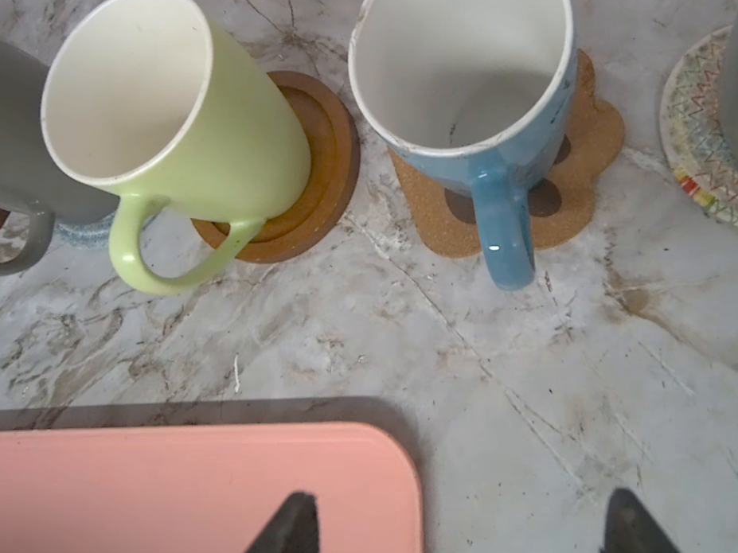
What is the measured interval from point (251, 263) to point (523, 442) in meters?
0.176

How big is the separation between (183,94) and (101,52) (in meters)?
0.040

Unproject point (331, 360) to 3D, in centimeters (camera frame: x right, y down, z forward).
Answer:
(-1.7, 4.0, 29.9)

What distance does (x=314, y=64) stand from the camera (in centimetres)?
33.4

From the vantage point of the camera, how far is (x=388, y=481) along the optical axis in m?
0.275

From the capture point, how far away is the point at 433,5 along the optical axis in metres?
0.207

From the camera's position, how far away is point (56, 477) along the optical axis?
352mm

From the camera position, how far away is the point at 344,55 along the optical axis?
0.326 meters

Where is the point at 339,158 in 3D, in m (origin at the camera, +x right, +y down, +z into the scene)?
(-0.014, -0.063, 0.304)

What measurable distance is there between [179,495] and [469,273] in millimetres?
189

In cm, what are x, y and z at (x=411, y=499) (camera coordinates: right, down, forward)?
(2.3, 9.6, 26.4)

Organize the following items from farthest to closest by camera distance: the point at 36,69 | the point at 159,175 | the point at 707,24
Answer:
the point at 36,69
the point at 707,24
the point at 159,175

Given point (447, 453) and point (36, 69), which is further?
point (36, 69)

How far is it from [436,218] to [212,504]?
0.182 meters

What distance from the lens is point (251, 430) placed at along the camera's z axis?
0.301m

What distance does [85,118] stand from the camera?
25.5 cm

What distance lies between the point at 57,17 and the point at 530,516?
0.451 m

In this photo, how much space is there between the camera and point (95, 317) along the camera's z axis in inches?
14.38

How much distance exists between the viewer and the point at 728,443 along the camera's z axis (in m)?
0.220

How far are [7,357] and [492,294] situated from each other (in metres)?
0.308

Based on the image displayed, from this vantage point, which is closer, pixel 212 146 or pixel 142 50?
pixel 212 146

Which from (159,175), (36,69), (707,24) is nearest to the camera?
(159,175)

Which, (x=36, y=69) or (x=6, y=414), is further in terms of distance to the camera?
(x=6, y=414)
